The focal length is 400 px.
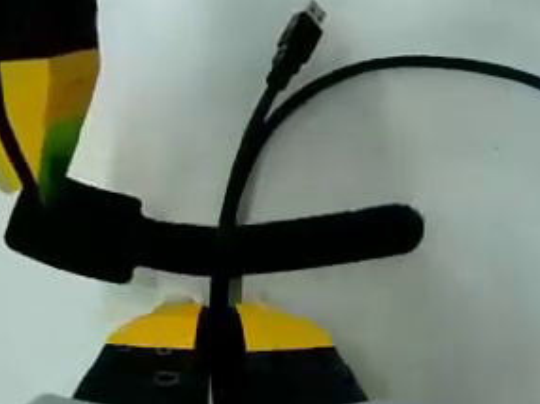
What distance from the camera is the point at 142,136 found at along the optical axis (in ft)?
0.585

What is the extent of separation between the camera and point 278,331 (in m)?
0.092

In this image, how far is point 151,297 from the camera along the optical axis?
138 millimetres

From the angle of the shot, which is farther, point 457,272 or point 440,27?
point 440,27

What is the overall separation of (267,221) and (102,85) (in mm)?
128

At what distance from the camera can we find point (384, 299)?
0.427 feet

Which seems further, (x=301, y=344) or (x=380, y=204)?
(x=380, y=204)

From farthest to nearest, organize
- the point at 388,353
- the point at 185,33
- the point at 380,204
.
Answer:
1. the point at 185,33
2. the point at 380,204
3. the point at 388,353

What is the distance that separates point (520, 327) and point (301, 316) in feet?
0.261

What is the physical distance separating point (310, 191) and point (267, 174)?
1.9 centimetres

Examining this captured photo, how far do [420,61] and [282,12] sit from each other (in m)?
0.091

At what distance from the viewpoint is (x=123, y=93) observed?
196 mm

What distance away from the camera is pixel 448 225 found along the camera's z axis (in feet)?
0.462

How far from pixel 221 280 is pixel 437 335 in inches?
3.02

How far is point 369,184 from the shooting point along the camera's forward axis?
15.4cm

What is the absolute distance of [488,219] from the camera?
13.9 cm

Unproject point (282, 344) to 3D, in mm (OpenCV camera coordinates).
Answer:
(4, 32, 86)

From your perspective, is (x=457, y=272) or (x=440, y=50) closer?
(x=457, y=272)

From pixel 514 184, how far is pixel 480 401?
3.42 inches

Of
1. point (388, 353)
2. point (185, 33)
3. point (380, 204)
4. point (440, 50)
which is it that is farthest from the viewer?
point (185, 33)

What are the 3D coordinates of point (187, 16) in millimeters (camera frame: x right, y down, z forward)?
(-51, -118, 230)

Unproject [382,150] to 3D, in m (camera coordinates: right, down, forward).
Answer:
(0.047, -0.020, 0.162)

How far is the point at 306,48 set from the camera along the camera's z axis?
0.559 feet
